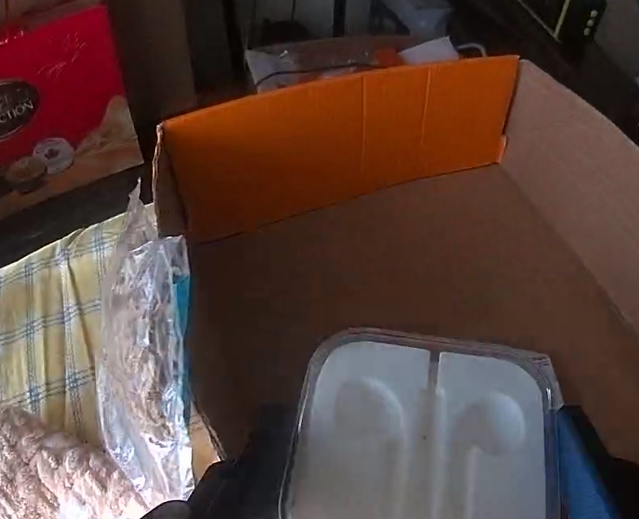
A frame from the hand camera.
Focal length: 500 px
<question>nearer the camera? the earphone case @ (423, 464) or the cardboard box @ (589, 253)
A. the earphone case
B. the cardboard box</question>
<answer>A</answer>
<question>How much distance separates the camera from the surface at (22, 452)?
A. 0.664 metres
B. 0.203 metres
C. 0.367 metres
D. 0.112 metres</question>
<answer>B</answer>
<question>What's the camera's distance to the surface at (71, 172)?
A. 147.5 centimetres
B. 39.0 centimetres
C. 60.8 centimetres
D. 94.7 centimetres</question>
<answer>C</answer>
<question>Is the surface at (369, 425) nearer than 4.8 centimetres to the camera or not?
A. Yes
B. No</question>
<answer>B</answer>
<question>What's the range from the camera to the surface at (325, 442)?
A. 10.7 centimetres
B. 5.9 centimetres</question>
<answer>A</answer>
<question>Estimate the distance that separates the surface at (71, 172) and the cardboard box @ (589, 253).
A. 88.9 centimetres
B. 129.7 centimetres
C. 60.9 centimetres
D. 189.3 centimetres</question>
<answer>C</answer>
